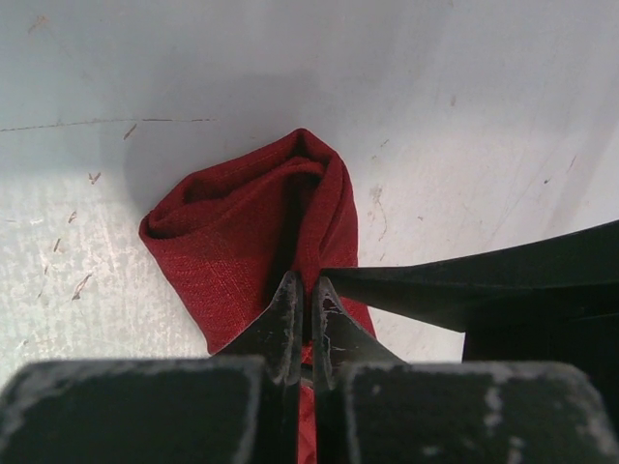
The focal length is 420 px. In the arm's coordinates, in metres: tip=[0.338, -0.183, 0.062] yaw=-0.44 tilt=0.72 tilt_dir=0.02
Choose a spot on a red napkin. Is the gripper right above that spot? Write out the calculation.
Red napkin: at (254, 219)
Going straight down, the gripper lands at: (276, 254)
Error right in the picture ~ -0.006 m
Error up in the picture ~ 0.015 m
Picture right, in the arm's axes = (cos(yaw), sin(yaw)) = (cos(-0.44), sin(-0.44)) = (0.905, -0.426)
Picture up, in the arm's axes = (-sin(yaw), cos(yaw)) = (0.426, 0.905)
Move = error right * picture right + error up * picture up = -0.006 * (0.905, -0.426) + 0.015 * (0.426, 0.905) = (0.001, 0.016) m
Target = tip + move = (0.338, -0.183) + (0.001, 0.016) = (0.339, -0.167) m
Distance to move = sqrt(0.001**2 + 0.016**2) = 0.016 m
Lined up (within 0.02 m)? 0.016 < 0.02, so yes
